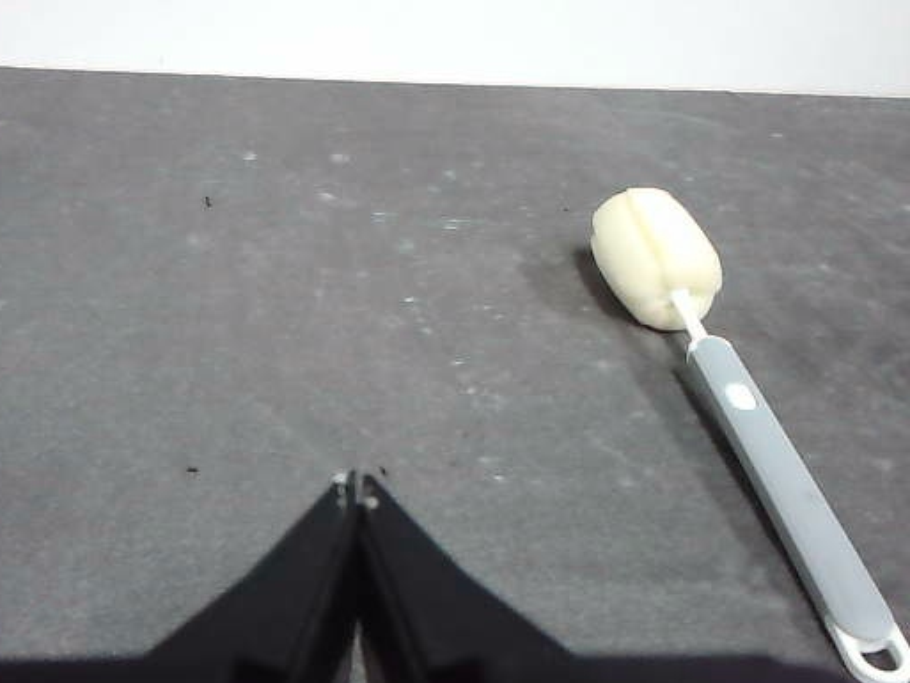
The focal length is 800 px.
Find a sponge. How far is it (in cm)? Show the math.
Pixel: (651, 251)
Edge pixels: (612, 286), (699, 228)
Size in pixels = √((699 − 612)² + (286 − 228)²) = 105 px
True size ≈ 5.1 cm
Depth = focal length × true size / size in pixels = 800 × 5.1 / 105 = 38.9 cm
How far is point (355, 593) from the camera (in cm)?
11.6
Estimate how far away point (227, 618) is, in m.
0.086
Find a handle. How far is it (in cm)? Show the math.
Pixel: (861, 623)
Edge pixels: (776, 526), (825, 500)
Size in pixels = √((825 − 776)² + (526 − 500)²) = 55 px
True size ≈ 1.9 cm
Depth = focal length × true size / size in pixels = 800 × 1.9 / 55 = 27.6 cm
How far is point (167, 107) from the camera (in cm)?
64.8
